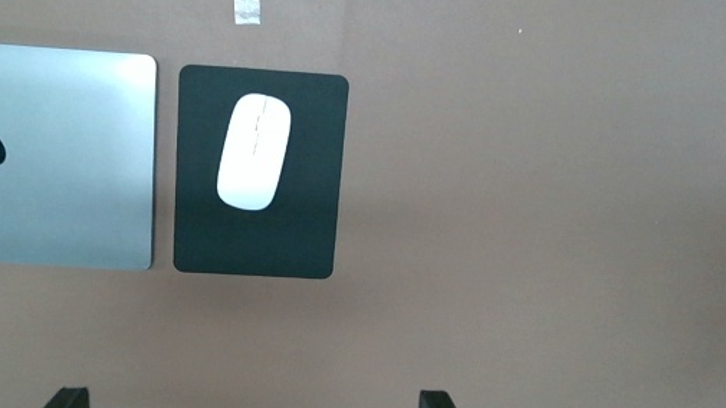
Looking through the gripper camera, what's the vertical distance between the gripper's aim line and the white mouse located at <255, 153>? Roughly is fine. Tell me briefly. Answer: 7cm up.
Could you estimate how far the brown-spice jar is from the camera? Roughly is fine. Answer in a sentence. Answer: I don't see the brown-spice jar anywhere in the frame.
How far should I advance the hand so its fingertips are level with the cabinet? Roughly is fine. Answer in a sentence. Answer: There isn't a cabinet in this view.
